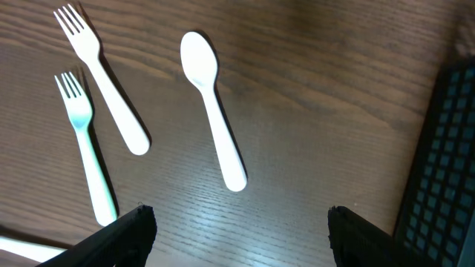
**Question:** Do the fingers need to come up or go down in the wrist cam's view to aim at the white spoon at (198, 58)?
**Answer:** up

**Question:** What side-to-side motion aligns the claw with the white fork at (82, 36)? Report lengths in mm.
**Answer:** left 157 mm

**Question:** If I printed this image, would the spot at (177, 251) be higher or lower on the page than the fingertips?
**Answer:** lower

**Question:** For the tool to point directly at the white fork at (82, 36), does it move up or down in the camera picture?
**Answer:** up

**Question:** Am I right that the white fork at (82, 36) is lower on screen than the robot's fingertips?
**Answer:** no

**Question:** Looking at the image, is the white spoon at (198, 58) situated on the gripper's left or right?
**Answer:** left

